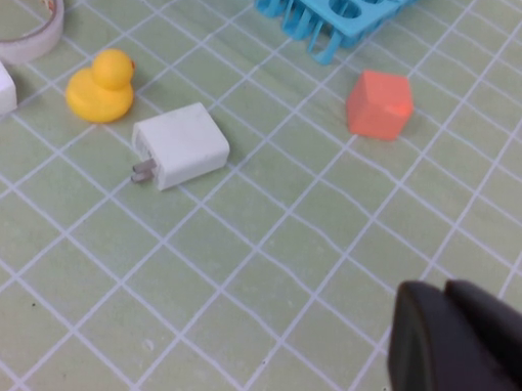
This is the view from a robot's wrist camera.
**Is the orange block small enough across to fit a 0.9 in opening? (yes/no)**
No

